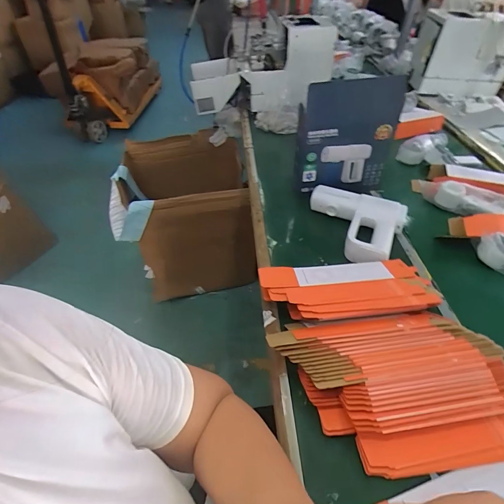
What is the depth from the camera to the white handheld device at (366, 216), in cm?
73.5
